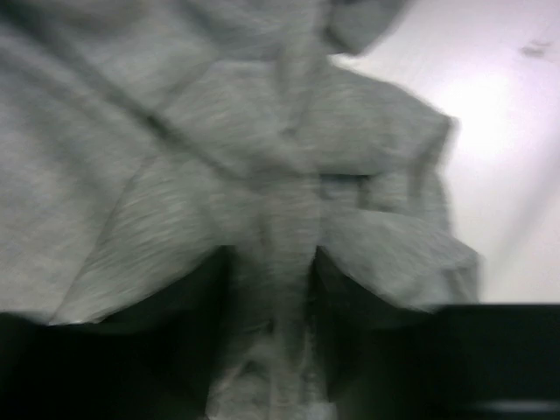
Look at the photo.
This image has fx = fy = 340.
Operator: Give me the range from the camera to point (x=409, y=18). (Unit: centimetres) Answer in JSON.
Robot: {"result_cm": 16}
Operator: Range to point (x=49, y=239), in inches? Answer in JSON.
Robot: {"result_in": 6}
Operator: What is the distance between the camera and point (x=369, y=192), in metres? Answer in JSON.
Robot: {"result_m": 0.16}
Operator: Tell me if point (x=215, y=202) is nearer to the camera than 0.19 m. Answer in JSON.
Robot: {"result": true}
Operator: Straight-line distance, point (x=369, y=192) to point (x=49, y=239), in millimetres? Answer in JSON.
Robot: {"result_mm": 142}
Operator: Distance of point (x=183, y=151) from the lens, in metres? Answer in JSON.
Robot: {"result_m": 0.15}
